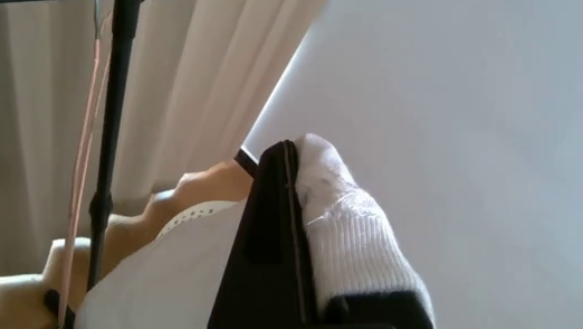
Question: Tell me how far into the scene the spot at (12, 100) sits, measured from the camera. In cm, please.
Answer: 62.3

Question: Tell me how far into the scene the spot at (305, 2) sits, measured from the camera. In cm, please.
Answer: 123.2

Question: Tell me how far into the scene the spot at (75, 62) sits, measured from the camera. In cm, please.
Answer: 72.8

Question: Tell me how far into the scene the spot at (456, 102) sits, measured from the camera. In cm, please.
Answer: 119.6

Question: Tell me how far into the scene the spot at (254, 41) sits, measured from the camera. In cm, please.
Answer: 116.0

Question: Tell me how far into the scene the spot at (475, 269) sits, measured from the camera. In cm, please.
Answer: 138.3

